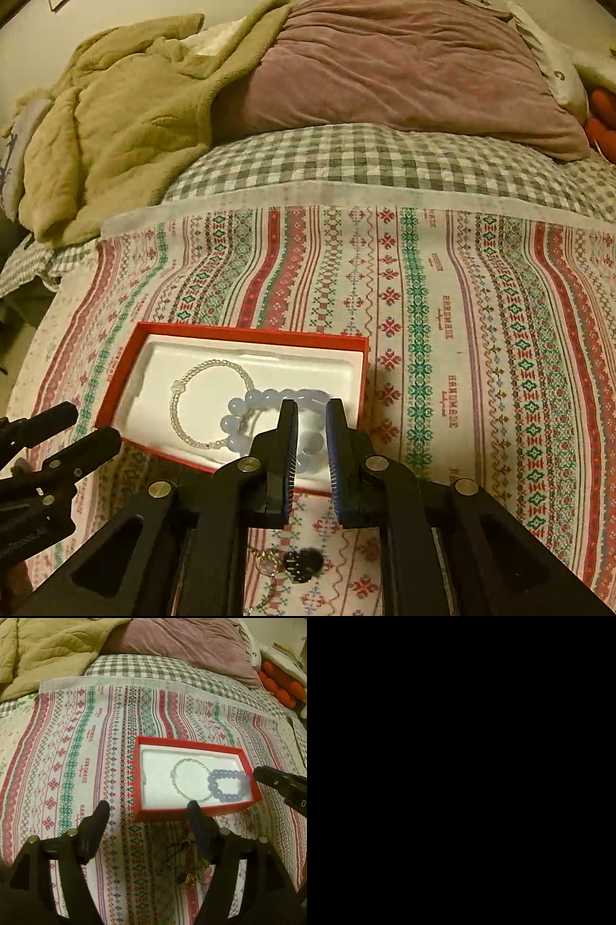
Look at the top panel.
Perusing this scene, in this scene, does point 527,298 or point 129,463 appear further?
point 527,298

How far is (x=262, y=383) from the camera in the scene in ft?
0.60

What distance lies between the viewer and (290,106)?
0.45 metres

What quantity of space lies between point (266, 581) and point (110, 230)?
0.48 m

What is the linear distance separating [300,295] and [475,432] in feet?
0.60

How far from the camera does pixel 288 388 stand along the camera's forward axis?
17.7 centimetres

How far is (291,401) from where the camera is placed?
11.4cm

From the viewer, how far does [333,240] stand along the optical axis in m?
0.31

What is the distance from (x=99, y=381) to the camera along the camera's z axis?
238mm

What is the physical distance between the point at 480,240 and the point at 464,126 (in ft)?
1.00

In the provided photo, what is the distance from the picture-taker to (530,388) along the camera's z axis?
171 millimetres

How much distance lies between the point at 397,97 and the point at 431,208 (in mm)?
308

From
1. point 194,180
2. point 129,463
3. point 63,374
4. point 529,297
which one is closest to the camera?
point 129,463

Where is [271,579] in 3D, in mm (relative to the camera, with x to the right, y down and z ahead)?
(-25, 175, 127)

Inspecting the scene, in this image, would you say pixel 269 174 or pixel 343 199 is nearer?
pixel 343 199

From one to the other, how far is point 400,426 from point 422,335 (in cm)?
7.5

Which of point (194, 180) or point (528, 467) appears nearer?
point (528, 467)

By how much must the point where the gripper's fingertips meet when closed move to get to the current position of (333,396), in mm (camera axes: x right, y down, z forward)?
(12, 5, 43)

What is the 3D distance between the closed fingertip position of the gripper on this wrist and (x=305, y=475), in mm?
45

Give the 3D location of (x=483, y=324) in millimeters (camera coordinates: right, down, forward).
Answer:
(145, 11, 210)

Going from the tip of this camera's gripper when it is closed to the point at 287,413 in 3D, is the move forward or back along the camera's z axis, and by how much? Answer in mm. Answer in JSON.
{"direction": "back", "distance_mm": 21}

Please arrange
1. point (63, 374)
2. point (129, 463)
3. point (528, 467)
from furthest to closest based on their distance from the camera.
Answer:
point (63, 374), point (129, 463), point (528, 467)

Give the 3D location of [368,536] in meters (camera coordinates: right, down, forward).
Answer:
(0.037, 0.140, 0.137)

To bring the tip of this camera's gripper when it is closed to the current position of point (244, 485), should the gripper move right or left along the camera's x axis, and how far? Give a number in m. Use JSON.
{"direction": "left", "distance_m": 0.020}

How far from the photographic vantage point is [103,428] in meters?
0.12

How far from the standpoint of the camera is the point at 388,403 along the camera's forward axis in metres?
0.20

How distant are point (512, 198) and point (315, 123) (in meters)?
0.36
